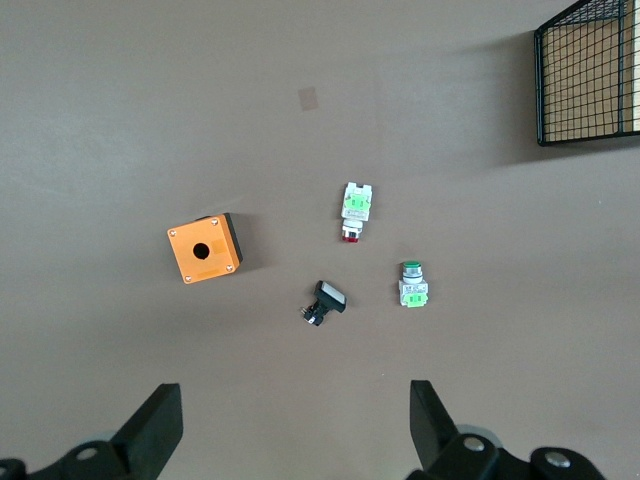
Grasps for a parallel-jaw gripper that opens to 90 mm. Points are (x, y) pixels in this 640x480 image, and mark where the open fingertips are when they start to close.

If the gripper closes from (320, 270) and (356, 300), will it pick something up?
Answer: No

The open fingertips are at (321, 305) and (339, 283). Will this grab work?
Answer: Yes

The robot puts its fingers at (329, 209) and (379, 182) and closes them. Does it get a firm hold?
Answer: Yes

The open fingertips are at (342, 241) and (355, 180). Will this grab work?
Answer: Yes

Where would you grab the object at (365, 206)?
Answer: [[334, 209], [373, 215]]

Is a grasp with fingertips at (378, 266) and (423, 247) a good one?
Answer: No

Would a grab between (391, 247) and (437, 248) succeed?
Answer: No

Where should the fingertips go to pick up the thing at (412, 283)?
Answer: [[392, 282], [430, 282]]

